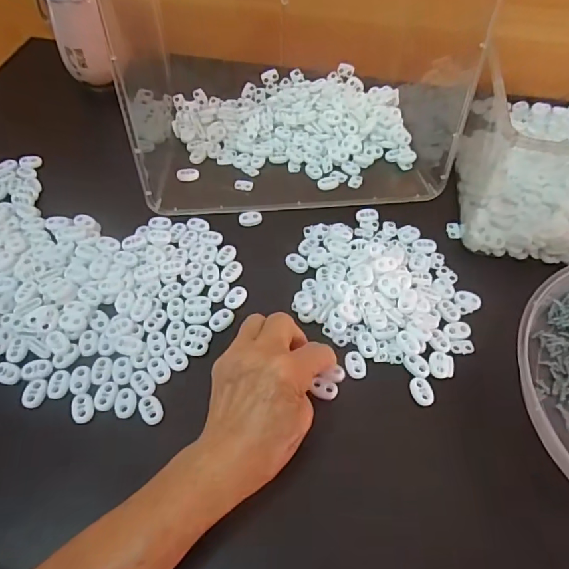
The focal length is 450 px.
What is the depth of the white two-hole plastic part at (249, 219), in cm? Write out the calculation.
Edge pixels: (238, 221), (262, 217)
True size: about 2.4 cm
Size in the image = sqrt((262 - 238)^2 + (221 - 217)^2) = 24 px
Distance from the camera = focal length * true size / size in the image = 450 * 2.4 / 24 = 45.0 cm
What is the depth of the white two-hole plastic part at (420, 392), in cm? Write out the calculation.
Edge pixels: (416, 377), (427, 406)
True size: about 2.5 cm
Size in the image = sqrt((427 - 416)^2 + (406 - 377)^2) = 31 px
Distance from the camera = focal length * true size / size in the image = 450 * 2.5 / 31 = 36.3 cm
